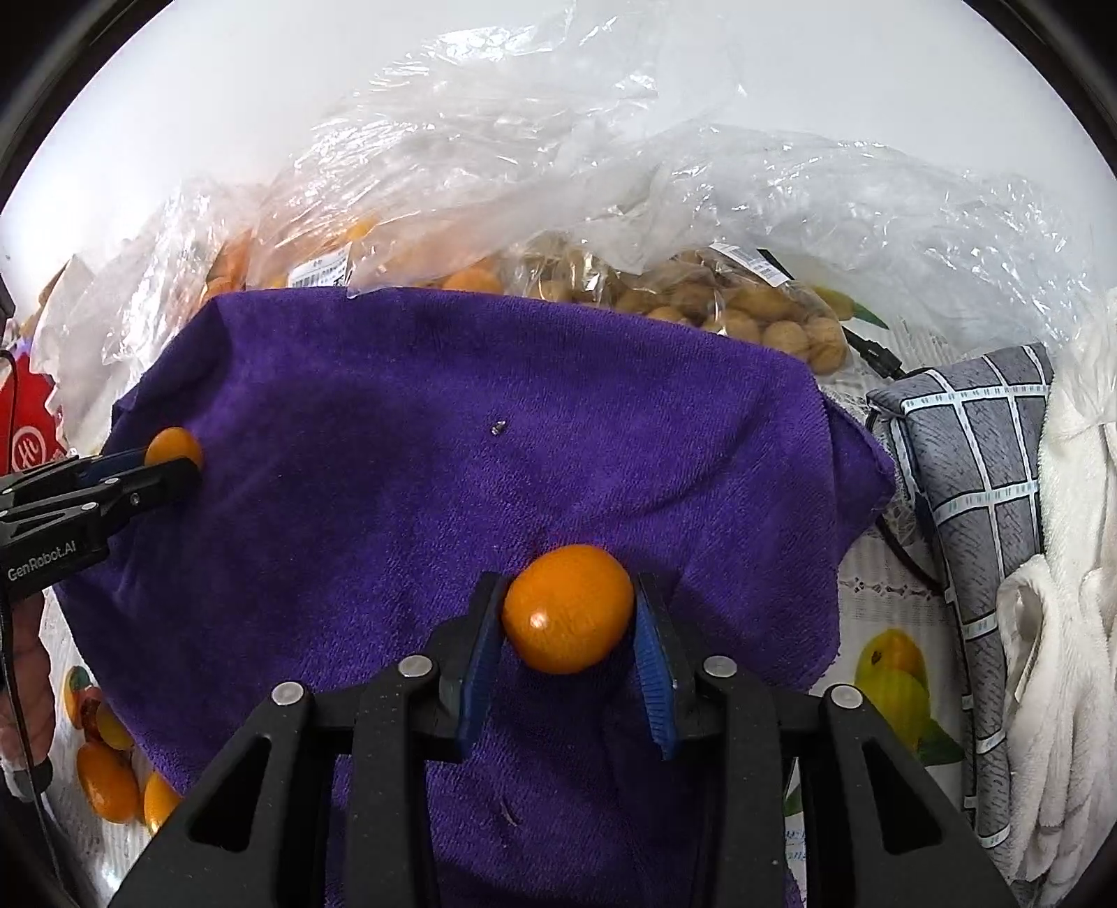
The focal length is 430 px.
A straight line from the slightly mandarin at pixel (567,610) to the purple towel at pixel (362,487) would be 95 mm long.
The slightly mandarin at pixel (567,610) is approximately 34 mm in width.
In the comparison between the purple towel and the slightly mandarin at pixel (567,610), the closer to the camera is the slightly mandarin.
